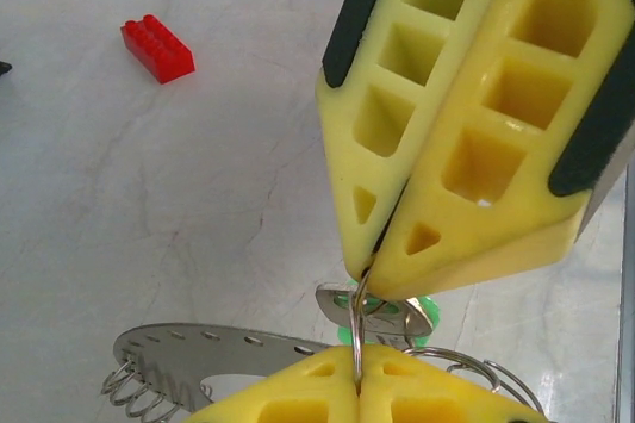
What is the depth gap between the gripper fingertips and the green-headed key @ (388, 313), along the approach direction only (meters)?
Around 0.021 meters.
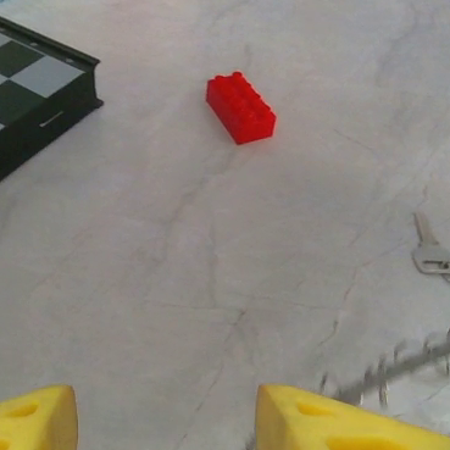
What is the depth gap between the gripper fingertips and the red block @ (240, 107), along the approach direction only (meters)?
Around 0.308 meters.
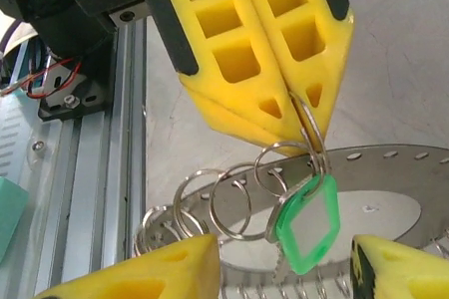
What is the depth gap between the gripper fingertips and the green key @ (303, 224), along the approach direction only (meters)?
Around 0.019 meters.
